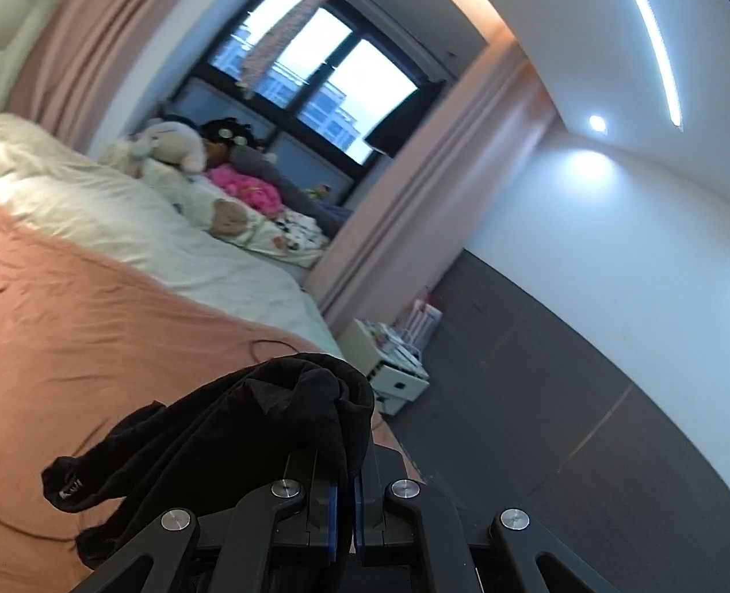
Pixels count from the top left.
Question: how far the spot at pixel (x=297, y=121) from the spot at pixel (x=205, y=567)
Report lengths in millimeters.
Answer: Close to 2472 mm.

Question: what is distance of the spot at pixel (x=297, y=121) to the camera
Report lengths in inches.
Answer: I'd estimate 84.9 in.

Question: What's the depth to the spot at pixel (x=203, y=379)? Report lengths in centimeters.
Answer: Close to 69.9 cm.

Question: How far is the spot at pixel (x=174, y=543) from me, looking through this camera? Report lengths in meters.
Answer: I'd estimate 0.051 m.

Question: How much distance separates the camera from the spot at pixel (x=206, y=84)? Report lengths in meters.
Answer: Estimated at 1.791 m.

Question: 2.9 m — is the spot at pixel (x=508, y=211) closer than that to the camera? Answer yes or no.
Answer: yes

